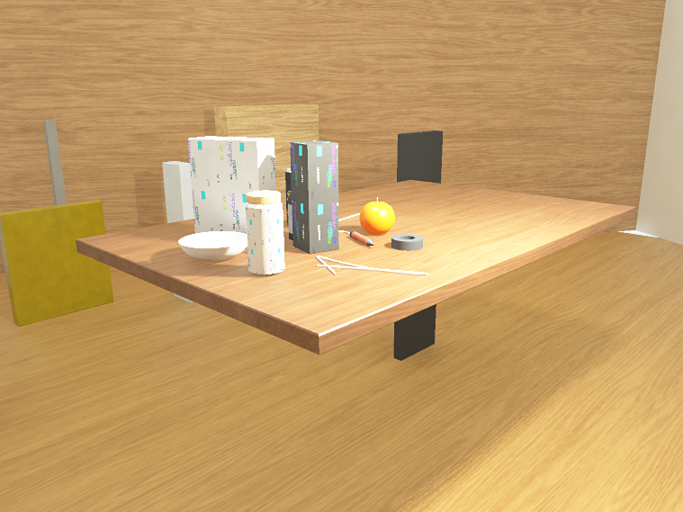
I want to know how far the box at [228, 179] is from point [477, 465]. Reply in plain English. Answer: The vector from the box at [228, 179] to point [477, 465] has a length of 1.32 m.
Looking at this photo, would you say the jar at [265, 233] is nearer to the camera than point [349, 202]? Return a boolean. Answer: True
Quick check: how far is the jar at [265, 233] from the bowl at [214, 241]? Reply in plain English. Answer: A straight line from the jar at [265, 233] to the bowl at [214, 241] would be 0.23 m long.
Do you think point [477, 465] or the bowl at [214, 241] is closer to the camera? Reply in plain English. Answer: Between point [477, 465] and the bowl at [214, 241], the one that comes first in depth is the bowl at [214, 241].
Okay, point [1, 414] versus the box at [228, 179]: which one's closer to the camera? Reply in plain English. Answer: Of the two, point [1, 414] and the box at [228, 179], the one nearest the camera is the box at [228, 179].
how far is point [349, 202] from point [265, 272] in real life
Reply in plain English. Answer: The estimated distance from point [349, 202] to point [265, 272] is 0.71 m.
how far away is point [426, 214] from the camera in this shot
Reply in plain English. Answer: The camera is separated from point [426, 214] by 1.50 m.
